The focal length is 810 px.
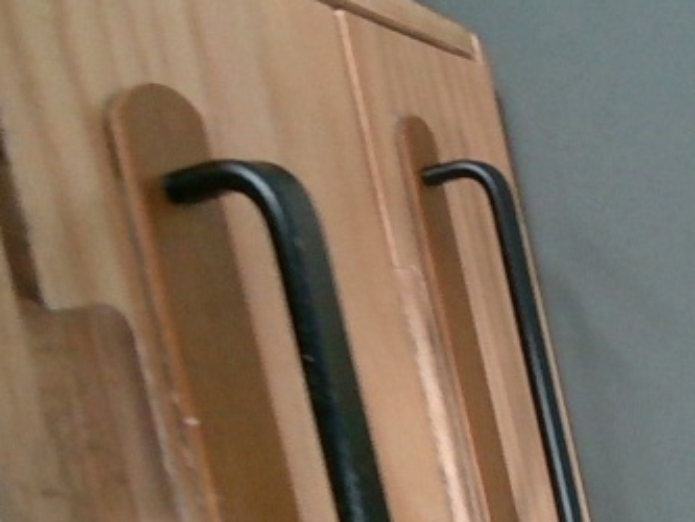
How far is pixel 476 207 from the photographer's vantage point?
36.4cm

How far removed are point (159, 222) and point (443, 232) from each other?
16.0 cm

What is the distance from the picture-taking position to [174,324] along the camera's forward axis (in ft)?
0.60

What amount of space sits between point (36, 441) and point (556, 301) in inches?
13.02

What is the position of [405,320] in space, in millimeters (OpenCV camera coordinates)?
(22, 22, 290)

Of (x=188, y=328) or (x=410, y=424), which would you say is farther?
(x=410, y=424)

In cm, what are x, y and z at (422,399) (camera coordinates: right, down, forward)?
(2.7, 5.0, 28.8)

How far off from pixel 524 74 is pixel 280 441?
0.952 feet

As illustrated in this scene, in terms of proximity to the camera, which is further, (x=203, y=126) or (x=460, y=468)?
(x=460, y=468)

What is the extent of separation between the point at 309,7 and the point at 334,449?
0.543 ft

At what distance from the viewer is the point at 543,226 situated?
1.426ft

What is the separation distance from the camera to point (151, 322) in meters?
0.18

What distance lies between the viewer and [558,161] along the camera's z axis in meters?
0.43

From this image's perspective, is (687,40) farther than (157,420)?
Yes

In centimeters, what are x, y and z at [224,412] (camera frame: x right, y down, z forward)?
(-2.8, 3.5, 19.1)

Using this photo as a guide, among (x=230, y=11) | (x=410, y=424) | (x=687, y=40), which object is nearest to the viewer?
(x=230, y=11)

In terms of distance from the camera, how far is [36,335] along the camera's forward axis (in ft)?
0.52

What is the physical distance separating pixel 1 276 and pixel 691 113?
341 mm

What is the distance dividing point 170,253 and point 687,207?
298 mm

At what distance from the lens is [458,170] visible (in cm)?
31.6

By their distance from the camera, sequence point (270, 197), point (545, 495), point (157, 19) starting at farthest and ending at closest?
point (545, 495) → point (157, 19) → point (270, 197)

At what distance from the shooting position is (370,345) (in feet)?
0.86

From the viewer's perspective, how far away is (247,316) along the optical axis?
0.21 metres
